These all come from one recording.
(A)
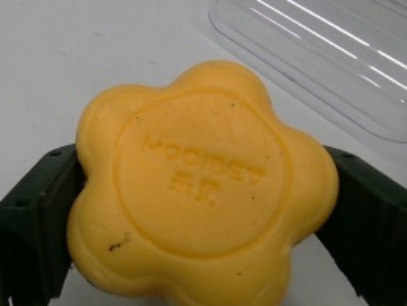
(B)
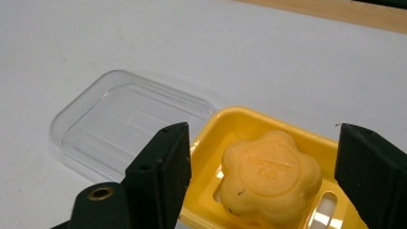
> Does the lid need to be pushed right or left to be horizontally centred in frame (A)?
Left
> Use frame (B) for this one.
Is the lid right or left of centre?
Left
